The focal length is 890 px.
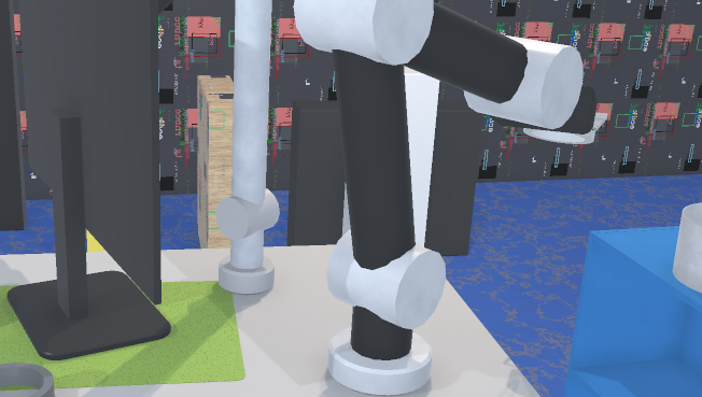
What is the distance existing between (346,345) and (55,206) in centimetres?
41.5

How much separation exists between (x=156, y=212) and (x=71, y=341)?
29.7cm

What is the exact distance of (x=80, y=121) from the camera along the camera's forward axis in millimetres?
1084

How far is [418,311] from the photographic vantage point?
1.038 metres

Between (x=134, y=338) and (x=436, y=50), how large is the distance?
52.6cm

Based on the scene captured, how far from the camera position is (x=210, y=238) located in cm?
294.8

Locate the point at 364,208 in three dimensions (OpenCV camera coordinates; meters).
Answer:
(0.015, 0.011, 0.982)

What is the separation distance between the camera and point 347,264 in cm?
104.0

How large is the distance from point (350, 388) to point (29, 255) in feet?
1.986

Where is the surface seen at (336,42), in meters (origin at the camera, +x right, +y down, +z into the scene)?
(-0.015, -0.156, 0.895)

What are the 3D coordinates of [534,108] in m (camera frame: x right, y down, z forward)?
(0.207, -0.102, 1.015)

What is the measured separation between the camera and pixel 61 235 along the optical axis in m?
1.133

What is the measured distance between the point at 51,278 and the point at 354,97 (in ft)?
2.049

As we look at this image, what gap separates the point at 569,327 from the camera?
2.846 meters

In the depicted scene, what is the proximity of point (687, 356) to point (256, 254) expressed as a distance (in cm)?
113.7

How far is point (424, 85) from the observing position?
9.716ft

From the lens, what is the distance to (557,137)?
134.8 cm

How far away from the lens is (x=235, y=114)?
1224 mm
